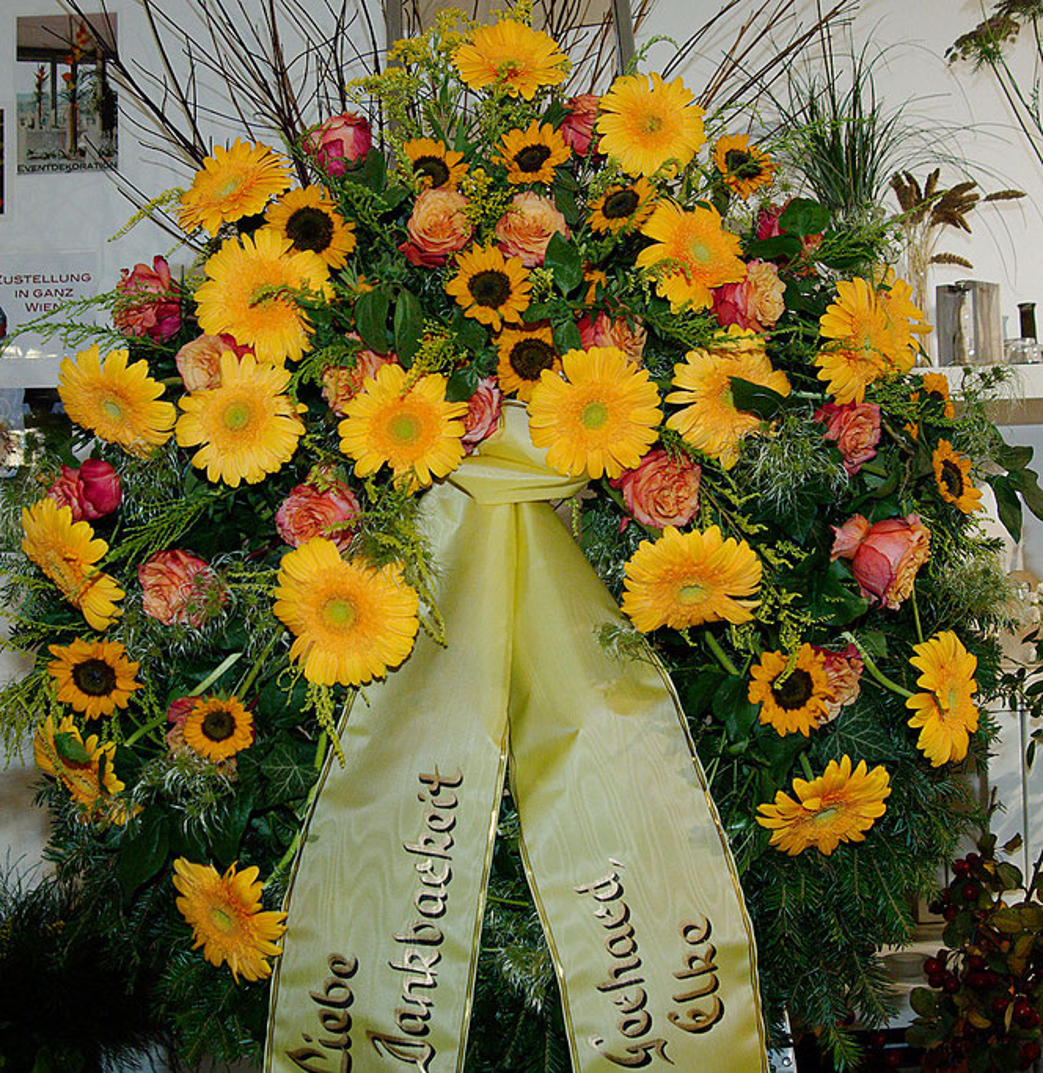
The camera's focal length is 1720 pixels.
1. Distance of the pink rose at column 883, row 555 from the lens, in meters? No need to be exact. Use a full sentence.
The photo places the pink rose at column 883, row 555 at a depth of 1.3 m.
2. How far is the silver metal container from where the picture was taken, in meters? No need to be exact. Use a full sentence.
In this image, the depth of the silver metal container is roughly 2.4 m.
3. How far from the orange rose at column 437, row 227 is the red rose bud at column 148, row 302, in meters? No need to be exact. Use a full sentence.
The Euclidean distance from the red rose bud at column 148, row 302 to the orange rose at column 437, row 227 measures 0.3 m.
